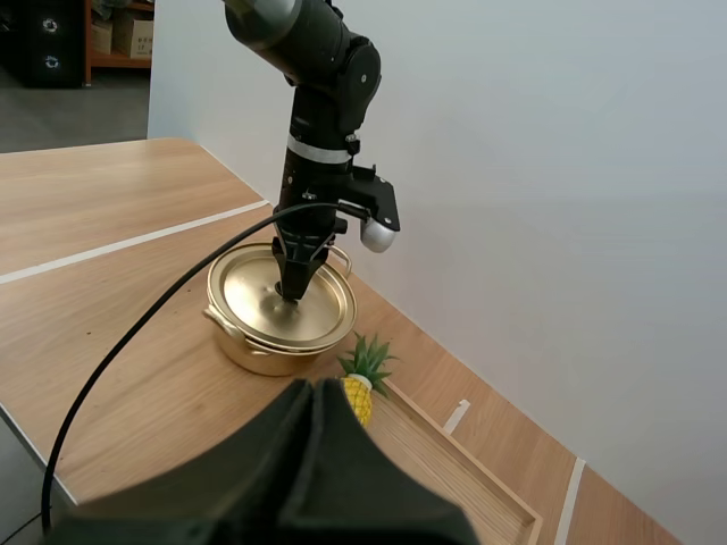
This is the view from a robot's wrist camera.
Q: Give me the range from the camera to the spot at pixel x=467, y=109. (in cm) Format: JSON
A: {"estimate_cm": 51.5}
Q: the depth at the spot at pixel x=496, y=166? (in cm) Format: JSON
A: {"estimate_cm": 51.8}
Q: Tell me by how much the spot at pixel x=533, y=424 is farther from the camera than the spot at pixel x=258, y=407. (in cm) Format: JSON
A: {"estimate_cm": 14.0}
Q: How far does the spot at pixel x=420, y=469 lie from the point of view of this shot? (in cm) Format: JSON
A: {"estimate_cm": 47.0}
Q: How far does the spot at pixel x=556, y=81 lie from the point of view of this shot? (in cm) Format: JSON
A: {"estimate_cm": 45.5}
